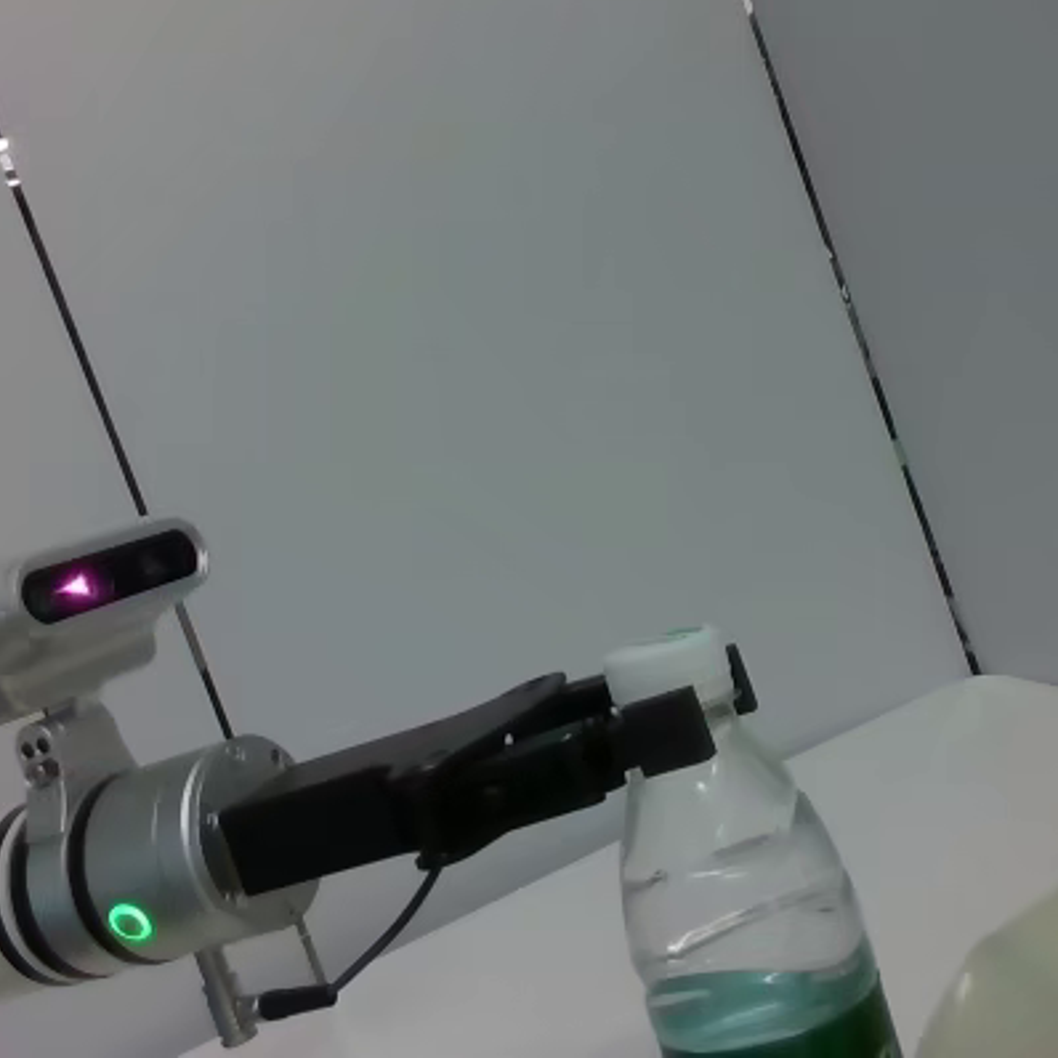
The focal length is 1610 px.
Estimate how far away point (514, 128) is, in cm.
88.2
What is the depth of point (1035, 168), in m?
0.745
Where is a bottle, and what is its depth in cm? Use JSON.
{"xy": [745, 926], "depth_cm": 38.9}
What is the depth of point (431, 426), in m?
0.867
